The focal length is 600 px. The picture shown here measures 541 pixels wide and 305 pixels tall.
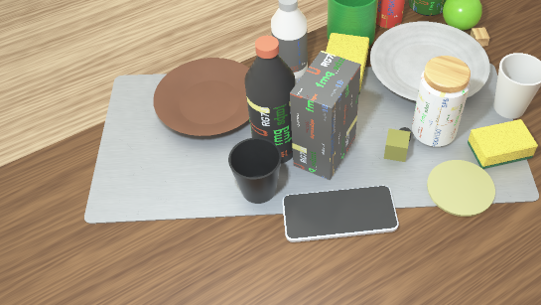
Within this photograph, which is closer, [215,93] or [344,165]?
[344,165]

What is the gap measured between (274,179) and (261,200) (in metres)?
0.047

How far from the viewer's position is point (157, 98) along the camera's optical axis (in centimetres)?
98.7

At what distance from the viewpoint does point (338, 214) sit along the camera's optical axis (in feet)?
2.761

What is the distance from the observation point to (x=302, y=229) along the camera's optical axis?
82.9 cm

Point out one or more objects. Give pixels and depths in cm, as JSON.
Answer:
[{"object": "cup", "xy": [513, 92], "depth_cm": 89.0}, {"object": "plate", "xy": [203, 96], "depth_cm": 100.6}]

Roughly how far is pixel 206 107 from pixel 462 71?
1.347ft

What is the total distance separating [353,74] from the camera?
0.801 m

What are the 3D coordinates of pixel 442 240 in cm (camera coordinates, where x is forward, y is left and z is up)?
(81.5, -23.9, -12.4)

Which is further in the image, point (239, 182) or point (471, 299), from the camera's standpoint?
point (239, 182)

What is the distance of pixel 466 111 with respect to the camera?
95.8 centimetres

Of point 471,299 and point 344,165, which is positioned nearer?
point 471,299

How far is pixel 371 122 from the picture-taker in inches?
37.59

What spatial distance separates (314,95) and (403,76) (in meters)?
0.294

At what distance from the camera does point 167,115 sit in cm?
96.8

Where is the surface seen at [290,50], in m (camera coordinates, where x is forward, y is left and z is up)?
(0.975, -0.032, 0.167)

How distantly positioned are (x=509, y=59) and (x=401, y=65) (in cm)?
18.8

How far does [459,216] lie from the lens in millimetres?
835
